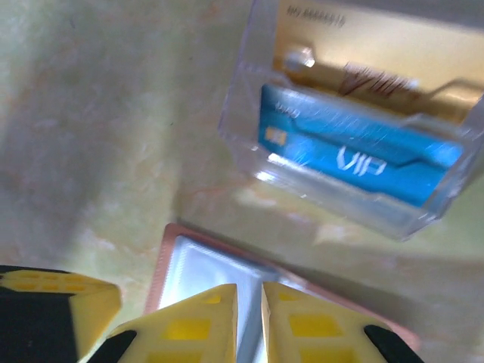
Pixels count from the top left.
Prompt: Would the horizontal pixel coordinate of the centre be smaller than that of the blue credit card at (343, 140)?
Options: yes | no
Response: yes

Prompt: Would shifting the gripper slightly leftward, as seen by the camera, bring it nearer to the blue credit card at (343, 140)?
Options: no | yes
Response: no

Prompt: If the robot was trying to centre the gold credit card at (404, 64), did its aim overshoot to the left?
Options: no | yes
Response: yes

